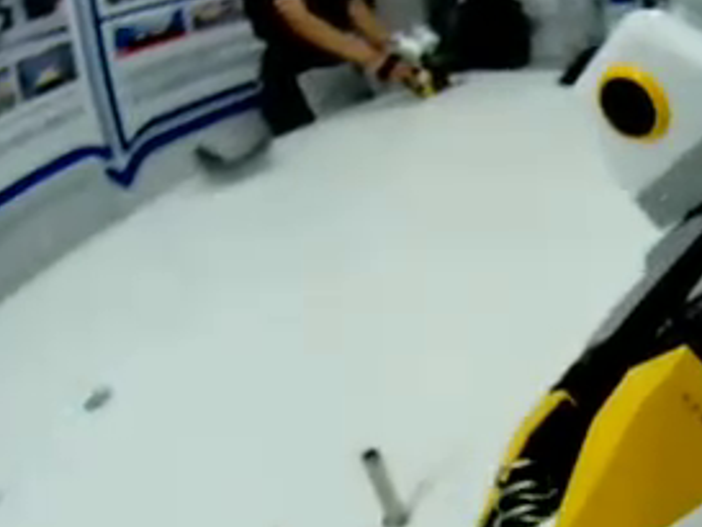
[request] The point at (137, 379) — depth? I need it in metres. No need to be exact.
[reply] about 0.52 metres
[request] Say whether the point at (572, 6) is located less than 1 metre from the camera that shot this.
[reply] no
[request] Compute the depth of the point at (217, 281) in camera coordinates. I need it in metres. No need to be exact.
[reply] about 0.67 metres
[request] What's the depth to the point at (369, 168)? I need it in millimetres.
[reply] about 940 millimetres
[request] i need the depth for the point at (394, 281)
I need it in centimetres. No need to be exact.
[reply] about 55 centimetres
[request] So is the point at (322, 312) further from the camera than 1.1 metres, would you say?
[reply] no
